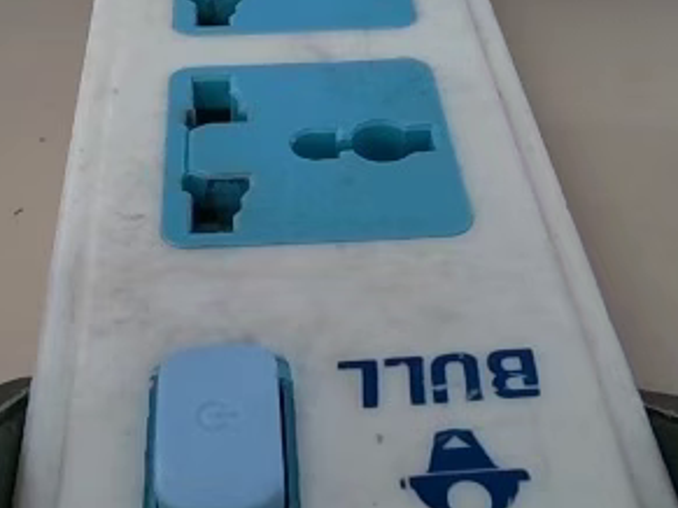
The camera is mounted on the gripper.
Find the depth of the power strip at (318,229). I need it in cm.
9.5 cm.

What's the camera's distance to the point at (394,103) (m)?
0.111 m.

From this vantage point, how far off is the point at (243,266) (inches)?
3.6 in.

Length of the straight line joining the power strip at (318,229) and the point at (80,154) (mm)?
31 mm.

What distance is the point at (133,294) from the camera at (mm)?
88 mm.

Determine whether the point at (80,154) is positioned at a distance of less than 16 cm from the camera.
Yes.

